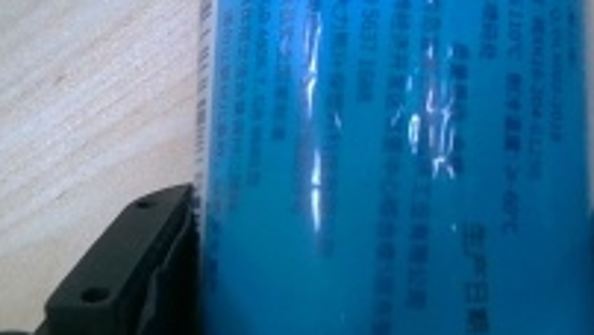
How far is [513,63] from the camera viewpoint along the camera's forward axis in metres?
0.07

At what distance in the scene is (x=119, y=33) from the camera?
152 mm

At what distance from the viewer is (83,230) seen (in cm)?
15.5

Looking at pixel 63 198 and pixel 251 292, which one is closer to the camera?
pixel 251 292

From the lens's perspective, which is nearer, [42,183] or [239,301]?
[239,301]

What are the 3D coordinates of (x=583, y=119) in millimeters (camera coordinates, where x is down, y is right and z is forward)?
(-6, 35, 77)

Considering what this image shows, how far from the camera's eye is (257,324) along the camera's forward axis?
0.07 m

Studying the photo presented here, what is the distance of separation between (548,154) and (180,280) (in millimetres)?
48

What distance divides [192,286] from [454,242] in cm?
3.7

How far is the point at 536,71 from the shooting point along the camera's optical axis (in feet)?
0.24

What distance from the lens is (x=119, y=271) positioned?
74mm

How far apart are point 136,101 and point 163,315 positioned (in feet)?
0.28

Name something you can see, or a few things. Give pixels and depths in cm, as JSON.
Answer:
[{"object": "blue cylindrical can", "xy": [395, 201], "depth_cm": 6.8}]

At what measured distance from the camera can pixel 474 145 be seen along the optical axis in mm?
69

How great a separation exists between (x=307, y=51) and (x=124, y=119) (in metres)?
0.09

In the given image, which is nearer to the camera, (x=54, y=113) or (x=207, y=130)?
(x=207, y=130)

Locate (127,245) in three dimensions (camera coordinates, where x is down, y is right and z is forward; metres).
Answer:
(0.010, -0.021, 0.080)

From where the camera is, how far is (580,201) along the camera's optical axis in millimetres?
75
